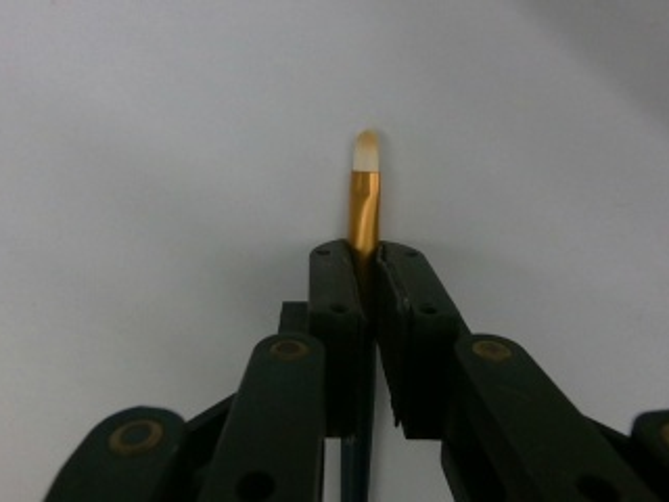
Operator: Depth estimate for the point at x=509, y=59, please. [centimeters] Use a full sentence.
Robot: The point at x=509, y=59 sits 9.8 centimeters from the camera.
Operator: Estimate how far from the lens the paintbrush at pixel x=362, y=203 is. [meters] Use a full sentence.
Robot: The depth of the paintbrush at pixel x=362, y=203 is 0.103 meters.
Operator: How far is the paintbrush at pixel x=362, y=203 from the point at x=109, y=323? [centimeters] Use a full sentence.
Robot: Measured in 3D, the distance from the paintbrush at pixel x=362, y=203 to the point at x=109, y=323 is 6.8 centimeters.
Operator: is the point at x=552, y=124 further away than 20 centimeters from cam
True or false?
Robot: False
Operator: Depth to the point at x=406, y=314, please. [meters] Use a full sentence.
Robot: From the lens, the point at x=406, y=314 is about 0.072 meters away.
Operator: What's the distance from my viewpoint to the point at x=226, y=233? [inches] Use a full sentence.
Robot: Along the camera's viewing axis, the point at x=226, y=233 is 4.1 inches out.
